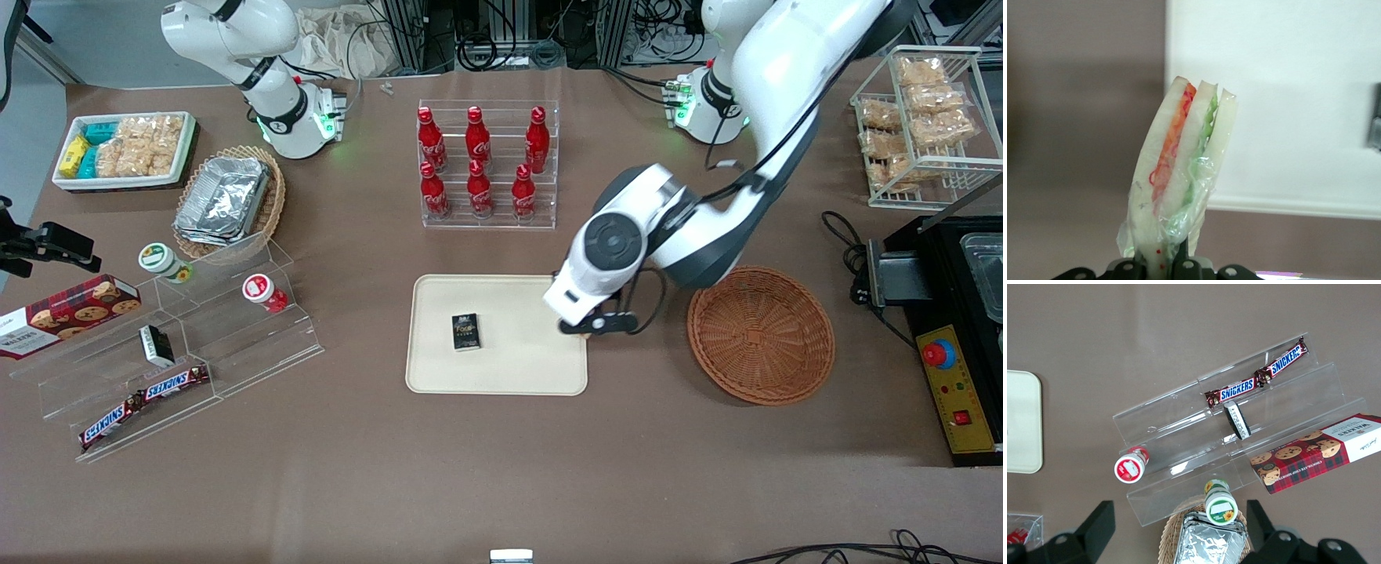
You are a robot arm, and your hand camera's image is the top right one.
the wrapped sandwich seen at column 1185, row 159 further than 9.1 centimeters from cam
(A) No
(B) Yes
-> (B)
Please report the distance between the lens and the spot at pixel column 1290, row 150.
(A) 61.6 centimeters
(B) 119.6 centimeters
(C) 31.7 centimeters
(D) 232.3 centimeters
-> (C)
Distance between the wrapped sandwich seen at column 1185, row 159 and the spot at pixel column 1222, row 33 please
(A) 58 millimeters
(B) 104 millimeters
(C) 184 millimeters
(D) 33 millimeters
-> (C)
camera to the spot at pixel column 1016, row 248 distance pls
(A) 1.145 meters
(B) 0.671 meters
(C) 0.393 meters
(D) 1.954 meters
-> (C)
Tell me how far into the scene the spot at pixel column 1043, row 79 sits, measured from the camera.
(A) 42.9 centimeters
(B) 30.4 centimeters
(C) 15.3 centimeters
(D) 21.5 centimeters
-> (B)
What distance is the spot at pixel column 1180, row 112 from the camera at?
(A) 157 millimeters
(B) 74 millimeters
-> (A)
